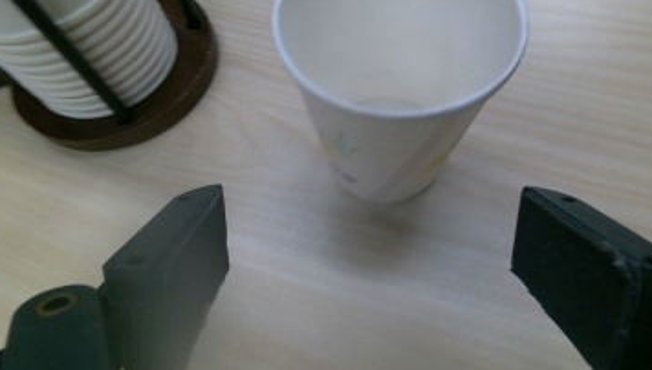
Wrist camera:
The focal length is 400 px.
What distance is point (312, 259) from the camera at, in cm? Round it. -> 17cm
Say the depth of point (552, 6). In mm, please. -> 212mm
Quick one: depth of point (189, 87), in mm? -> 196mm
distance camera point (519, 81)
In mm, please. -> 193mm
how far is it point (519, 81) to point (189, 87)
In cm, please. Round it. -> 16cm
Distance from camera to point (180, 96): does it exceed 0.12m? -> yes
